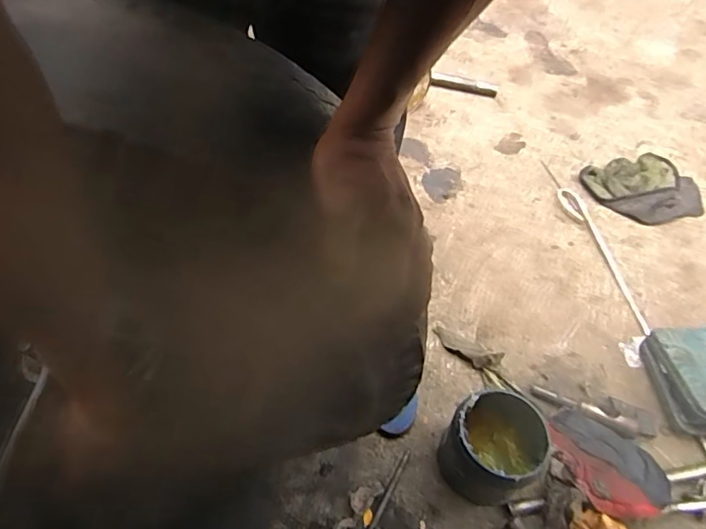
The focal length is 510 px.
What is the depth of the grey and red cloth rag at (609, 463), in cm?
83.0
